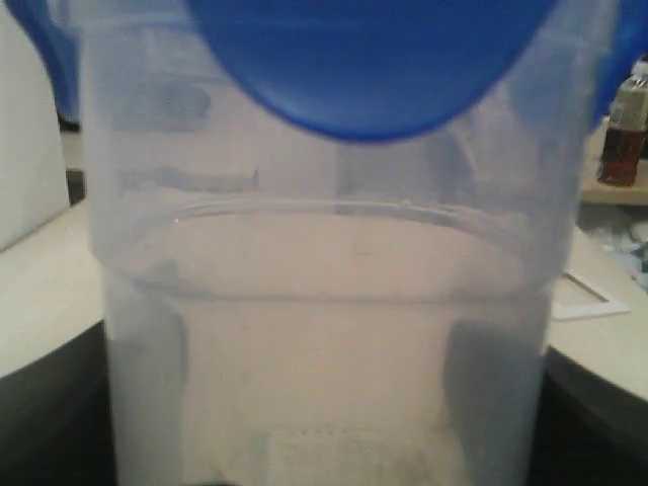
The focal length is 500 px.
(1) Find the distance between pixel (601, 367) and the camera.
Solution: 0.395 m
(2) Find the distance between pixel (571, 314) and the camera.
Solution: 0.467 m
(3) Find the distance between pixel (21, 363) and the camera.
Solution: 0.382 m
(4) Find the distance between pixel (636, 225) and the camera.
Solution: 0.946 m
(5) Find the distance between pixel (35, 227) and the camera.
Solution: 0.617 m
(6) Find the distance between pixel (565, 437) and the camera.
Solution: 0.081 m
